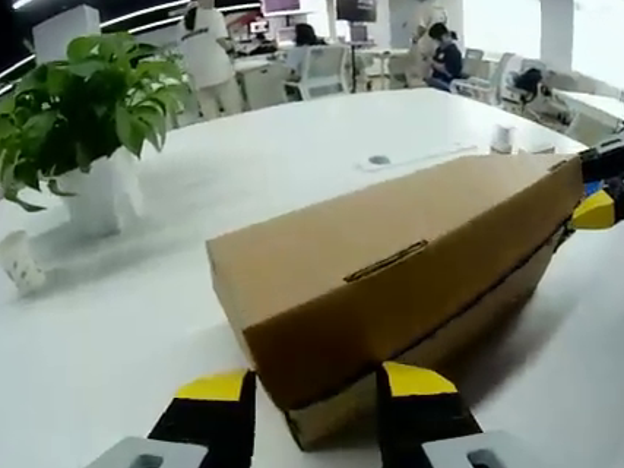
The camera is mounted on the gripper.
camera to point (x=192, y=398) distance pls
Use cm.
8.2 cm
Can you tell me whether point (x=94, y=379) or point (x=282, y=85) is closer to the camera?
Point (x=94, y=379)
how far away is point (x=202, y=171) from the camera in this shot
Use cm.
58.0 cm
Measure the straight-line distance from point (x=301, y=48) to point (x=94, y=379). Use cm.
270.9 cm
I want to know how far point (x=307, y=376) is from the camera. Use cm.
10.4 cm
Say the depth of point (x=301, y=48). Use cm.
230.9 cm
